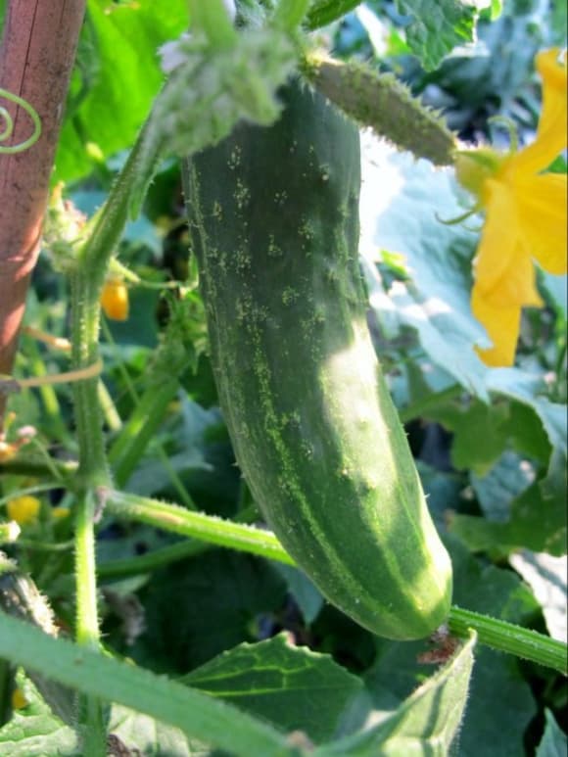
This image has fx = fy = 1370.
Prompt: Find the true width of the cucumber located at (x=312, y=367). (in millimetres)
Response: 47

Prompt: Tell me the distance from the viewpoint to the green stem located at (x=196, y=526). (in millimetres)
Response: 464

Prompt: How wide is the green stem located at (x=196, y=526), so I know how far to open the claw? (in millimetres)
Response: 8

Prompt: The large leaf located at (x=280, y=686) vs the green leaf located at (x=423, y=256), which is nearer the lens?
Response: large leaf

